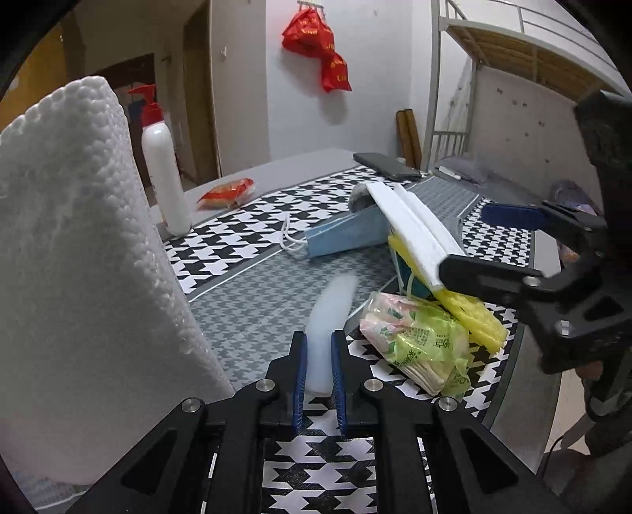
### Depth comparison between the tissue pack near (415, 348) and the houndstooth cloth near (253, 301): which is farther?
the houndstooth cloth

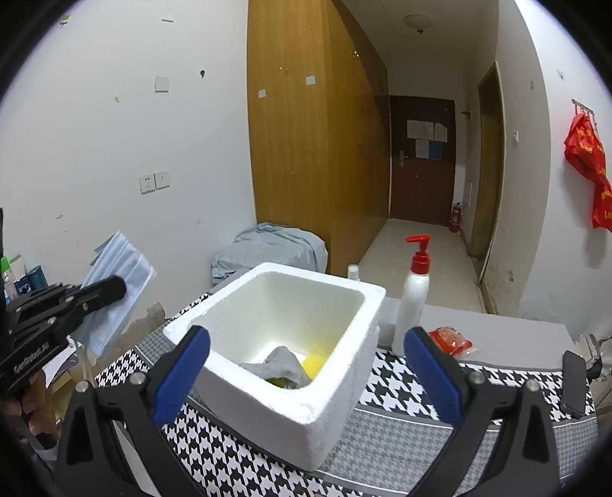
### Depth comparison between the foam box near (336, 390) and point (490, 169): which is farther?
point (490, 169)

